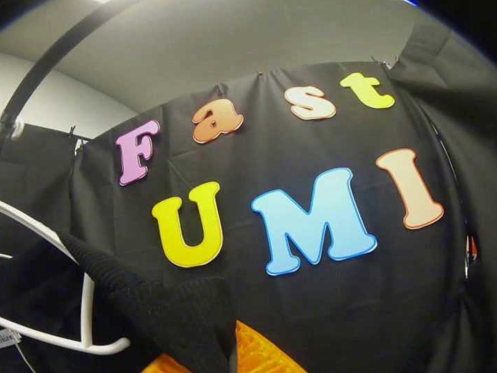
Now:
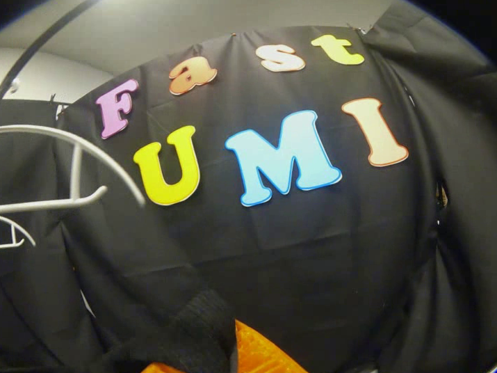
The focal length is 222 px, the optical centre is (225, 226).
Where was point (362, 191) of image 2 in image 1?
[395, 256]
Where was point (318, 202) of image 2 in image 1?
[349, 272]
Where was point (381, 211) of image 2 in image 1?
[414, 275]
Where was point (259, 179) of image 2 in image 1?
[287, 247]
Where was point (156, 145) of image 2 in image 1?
[177, 200]
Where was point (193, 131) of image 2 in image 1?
[217, 188]
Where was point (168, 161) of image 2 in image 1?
[189, 219]
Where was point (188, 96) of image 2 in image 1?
[213, 145]
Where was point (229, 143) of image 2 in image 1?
[255, 204]
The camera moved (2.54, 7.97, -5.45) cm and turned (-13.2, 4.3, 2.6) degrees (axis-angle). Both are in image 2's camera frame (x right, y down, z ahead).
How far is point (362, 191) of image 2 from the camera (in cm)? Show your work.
Same point in image 1: (395, 256)
Lens distortion: too large to triangulate
Depth: about 59.6 cm
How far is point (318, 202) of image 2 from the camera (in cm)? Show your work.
Same point in image 1: (349, 272)
Lens distortion: too large to triangulate
Depth: about 63.8 cm
